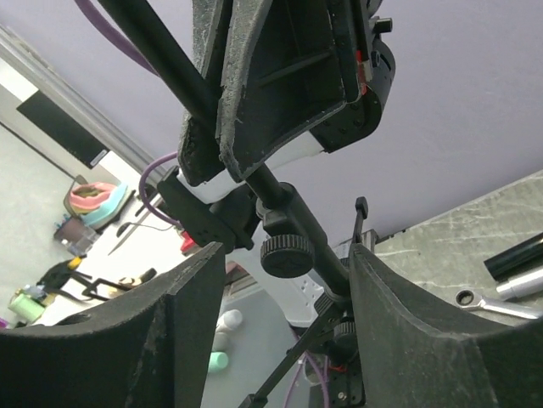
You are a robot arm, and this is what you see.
Quick one: is the small ribbed knob at (287, 250) under 0.04 meters wide?
Yep
